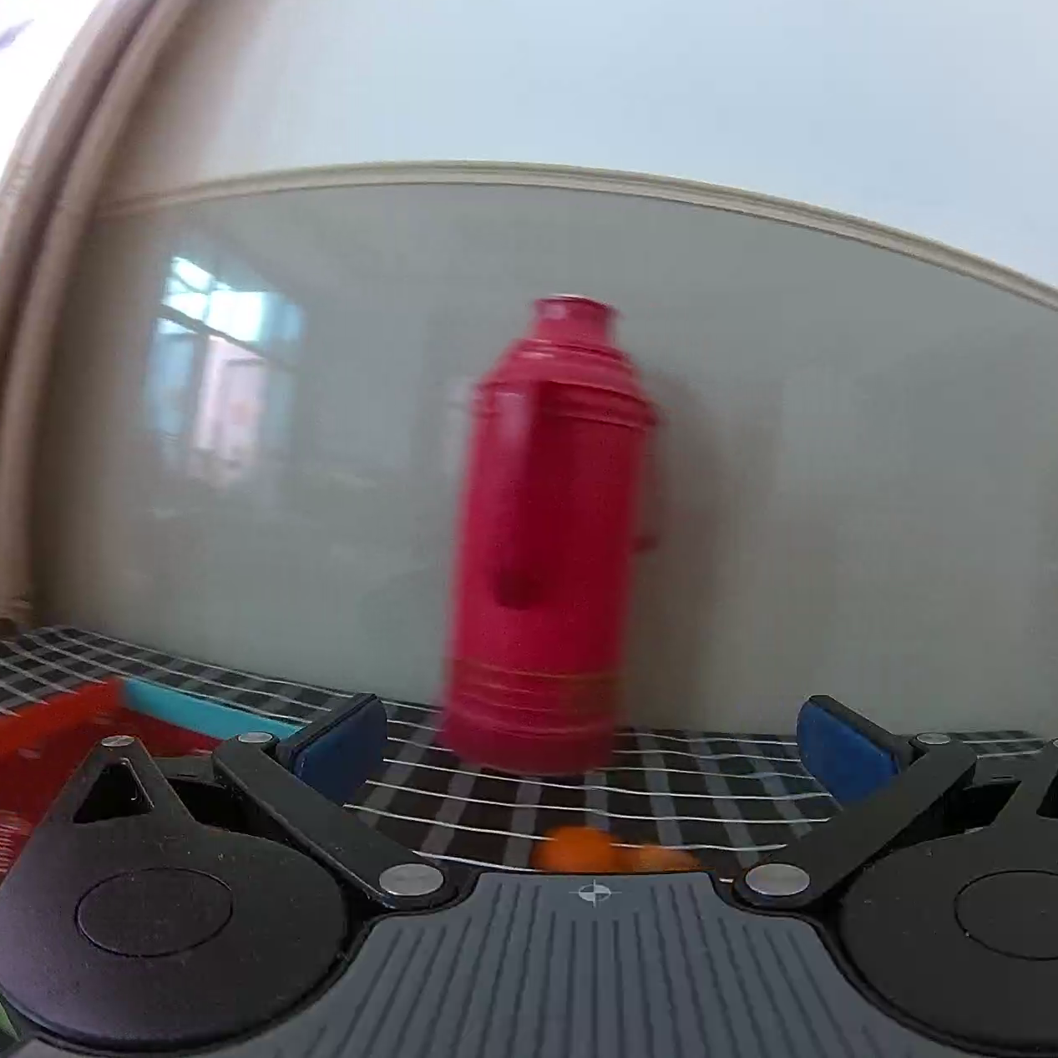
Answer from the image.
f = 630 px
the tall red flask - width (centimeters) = 12.9
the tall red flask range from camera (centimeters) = 41.8
